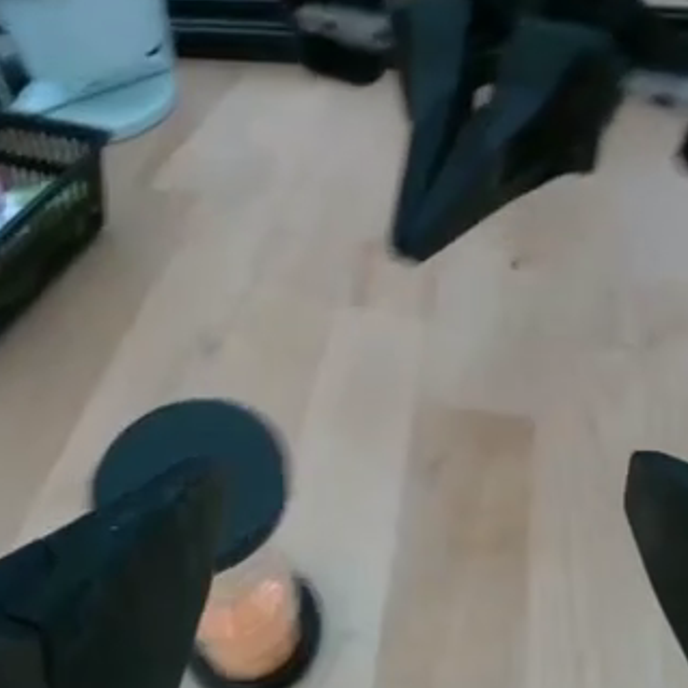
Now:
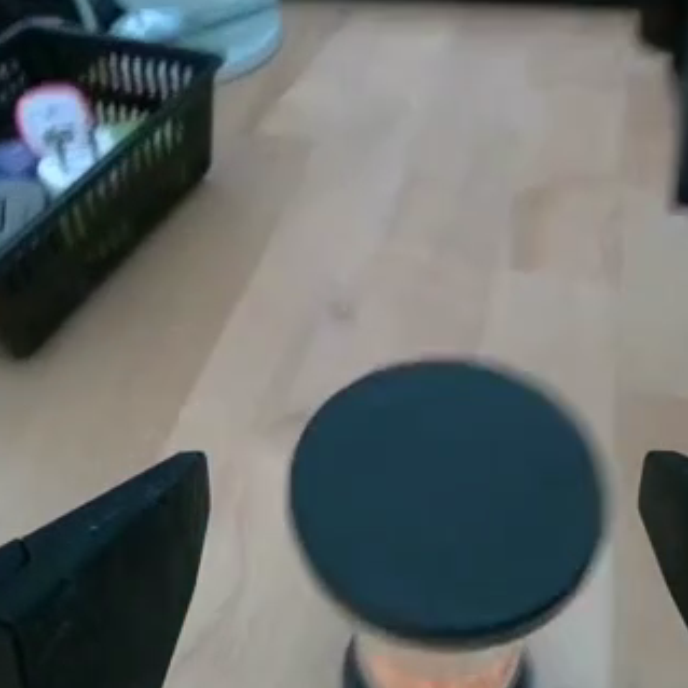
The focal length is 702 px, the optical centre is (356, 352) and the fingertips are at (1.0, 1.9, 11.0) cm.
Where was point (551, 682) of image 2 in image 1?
[336, 625]
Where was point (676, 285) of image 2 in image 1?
[478, 317]
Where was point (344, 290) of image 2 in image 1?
[213, 327]
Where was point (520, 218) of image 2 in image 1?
[360, 262]
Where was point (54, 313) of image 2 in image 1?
out of view
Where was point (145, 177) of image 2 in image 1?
[46, 235]
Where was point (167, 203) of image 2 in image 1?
[69, 253]
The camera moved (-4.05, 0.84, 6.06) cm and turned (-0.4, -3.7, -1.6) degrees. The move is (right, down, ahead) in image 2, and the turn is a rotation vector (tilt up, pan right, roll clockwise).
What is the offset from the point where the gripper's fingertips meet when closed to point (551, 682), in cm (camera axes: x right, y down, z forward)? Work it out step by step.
Same point in image 1: (336, 625)
Lens distortion: small
With the camera's turn undone = (336, 625) rotated by (0.4, 3.7, 1.6) degrees = (374, 619)
Shift in x = 374 - 551 = -177 px
Pixels from centre = 374 - 356 = 18 px
Depth = (focal length * move right - pixels from centre * move ahead) / shift = (702 * (-4.05) - 18 * 6.06) / (-177) = (-2843.1 - 109.08) / (-177) = -2952.18 / (-177) = 16.7 cm
Right of the camera = (x - centre x) * depth / focal length = (551 - 356) * 16.7 / 702 = 4.6 cm
Down from the camera = (y - centre y) * depth / focal length = (682 - 352) * 16.7 / 702 = 7.9 cm
Offset = (right, down, depth) - fingertips = (4.6, 7.9, 16.7) - (1.0, 1.9, 11.0) = (3.6, 6.0, 5.7) cm
Would closing now pinch that exact spot? no
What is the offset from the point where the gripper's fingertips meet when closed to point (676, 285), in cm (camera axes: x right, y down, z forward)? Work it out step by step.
Same point in image 1: (478, 317)
Lens distortion: small
With the camera's turn undone = (478, 317) rotated by (0.4, 3.7, 1.6) degrees = (526, 316)
Shift in x = 526 - 676 = -150 px
Pixels from centre = 526 - 356 = 170 px
Depth = (focal length * move right - pixels from centre * move ahead) / shift = (702 * (-4.05) - 170 * 6.06) / (-150) = (-2843.1 - 1030.2) / (-150) = -3873.3 / (-150) = 25.8 cm
Right of the camera = (x - centre x) * depth / focal length = (676 - 356) * 25.8 / 702 = 11.8 cm
Down from the camera = (y - centre y) * depth / focal length = (285 - 352) * 25.8 / 702 = -2.5 cm
Offset = (right, down, depth) - fingertips = (11.8, -2.5, 25.8) - (1.0, 1.9, 11.0) = (10.8, -4.4, 14.8) cm
Would closing now pinch that exact spot? no
